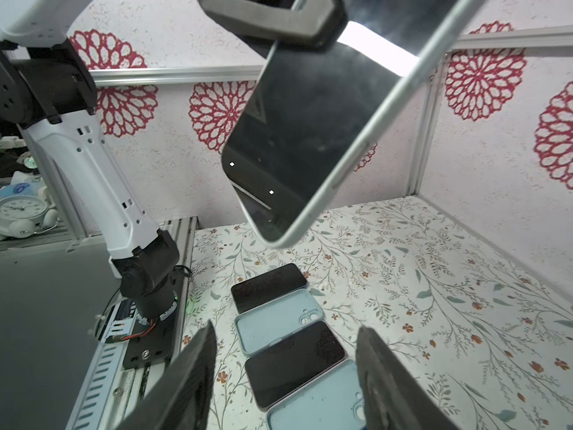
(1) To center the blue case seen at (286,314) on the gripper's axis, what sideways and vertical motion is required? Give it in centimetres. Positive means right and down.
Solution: 0.1, 29.5
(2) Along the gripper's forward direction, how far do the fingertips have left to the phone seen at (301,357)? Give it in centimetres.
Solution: 18.2
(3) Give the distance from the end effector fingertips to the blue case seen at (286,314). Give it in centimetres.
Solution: 39.2
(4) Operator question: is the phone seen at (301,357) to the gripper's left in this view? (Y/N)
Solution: N.
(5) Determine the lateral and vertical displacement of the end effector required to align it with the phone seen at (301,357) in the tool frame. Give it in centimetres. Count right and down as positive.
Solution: 2.4, 29.2
